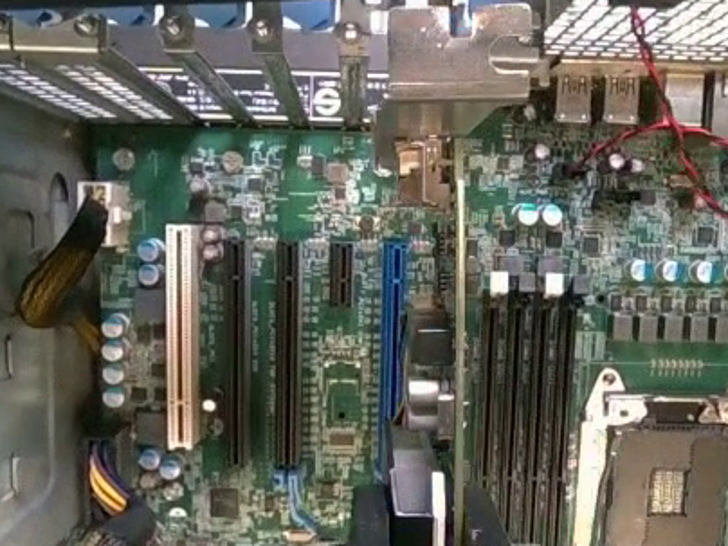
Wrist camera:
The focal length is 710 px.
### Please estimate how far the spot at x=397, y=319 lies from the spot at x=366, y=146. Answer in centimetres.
Somewhere around 6.8 centimetres.

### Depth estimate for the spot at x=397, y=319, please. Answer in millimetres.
Approximately 276 millimetres.

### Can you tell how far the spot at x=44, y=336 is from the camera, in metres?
It's about 0.249 metres away.

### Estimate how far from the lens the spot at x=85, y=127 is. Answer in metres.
Looks like 0.281 metres.

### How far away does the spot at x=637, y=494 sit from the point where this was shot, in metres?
Maybe 0.284 metres.

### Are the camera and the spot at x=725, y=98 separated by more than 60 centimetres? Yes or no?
No

